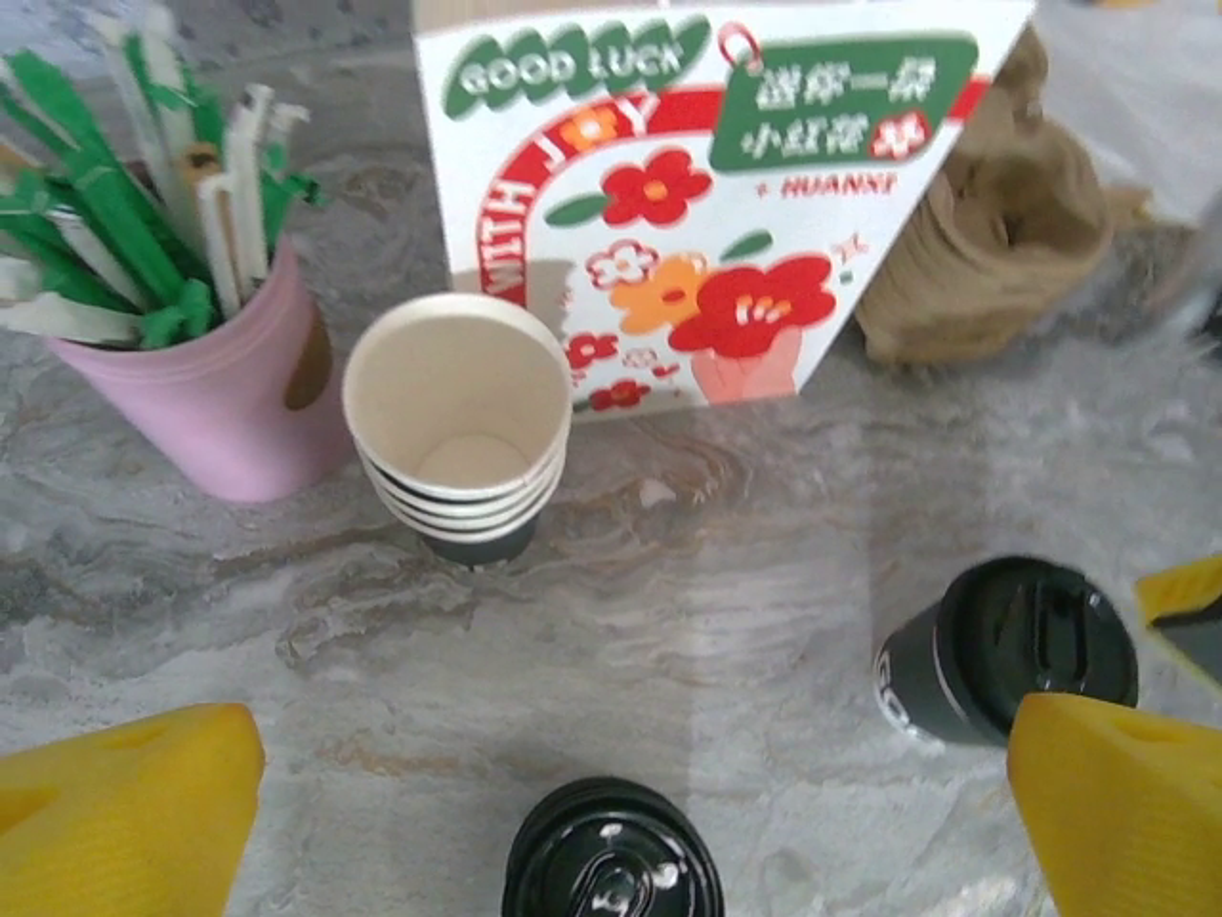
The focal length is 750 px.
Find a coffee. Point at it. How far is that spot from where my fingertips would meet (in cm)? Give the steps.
Where the fingertips would meet: at (630, 741), depth ≈ 9.3 cm
Coffee: at (1009, 652), depth ≈ 31.1 cm
Forward = object depth − fingertip depth = 31.1 − 9.3 = 21.8 cm
Right of the fingertips ≈ 16.1 cm
Down from the fingertips ≈ 4.6 cm
Total distance = √(forward² + right² + down²) = √(21.8² + 16.1² + 4.6²) = 27.5 cm
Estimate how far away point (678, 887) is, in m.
0.312
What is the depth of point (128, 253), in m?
0.270
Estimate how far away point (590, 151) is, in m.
0.275
